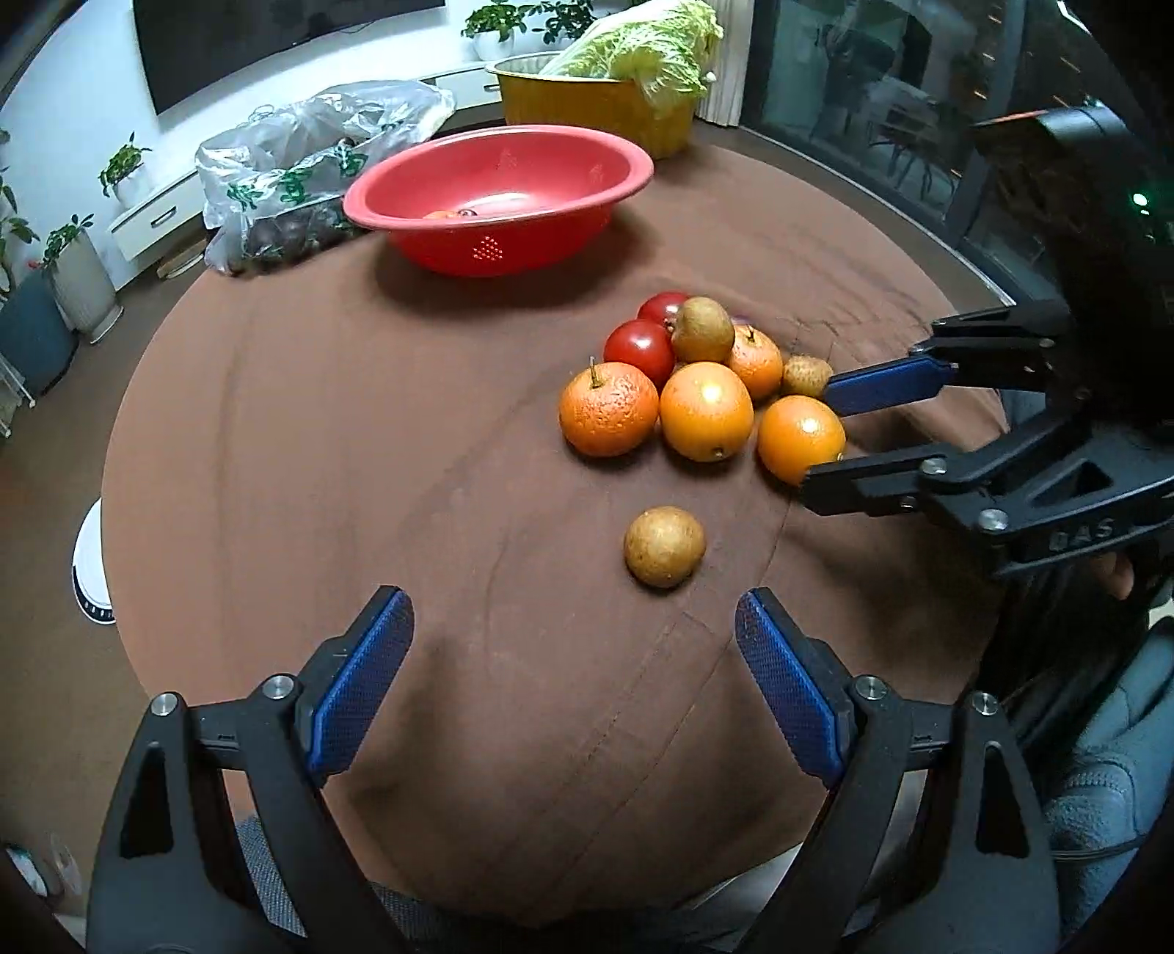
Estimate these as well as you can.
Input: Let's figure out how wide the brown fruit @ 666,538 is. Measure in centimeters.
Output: 2.7 centimeters
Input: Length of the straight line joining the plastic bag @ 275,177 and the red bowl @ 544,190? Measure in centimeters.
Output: 21.1 centimeters
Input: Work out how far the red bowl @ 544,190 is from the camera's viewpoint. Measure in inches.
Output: 12.1 inches
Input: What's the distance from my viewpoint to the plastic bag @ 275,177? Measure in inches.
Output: 8.8 inches
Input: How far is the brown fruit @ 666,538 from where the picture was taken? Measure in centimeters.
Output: 13.9 centimeters
